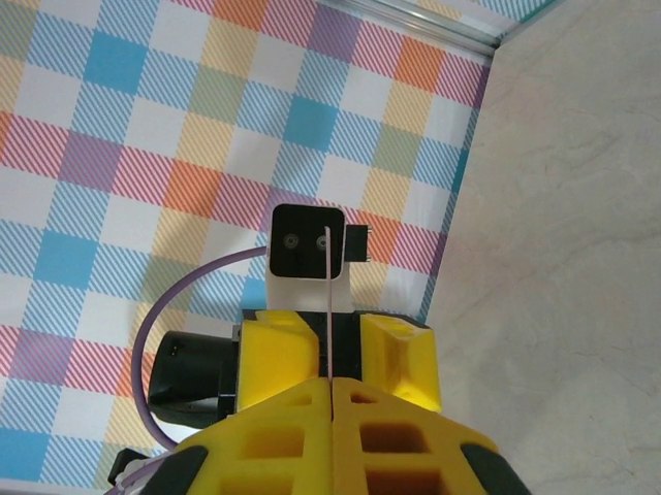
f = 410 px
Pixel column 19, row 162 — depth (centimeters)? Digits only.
67.4
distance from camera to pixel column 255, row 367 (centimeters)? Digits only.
14.6
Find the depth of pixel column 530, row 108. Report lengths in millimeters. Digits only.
604
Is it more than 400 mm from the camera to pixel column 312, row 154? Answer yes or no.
yes
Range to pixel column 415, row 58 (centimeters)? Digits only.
79.7
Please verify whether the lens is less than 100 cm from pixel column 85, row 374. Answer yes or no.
yes
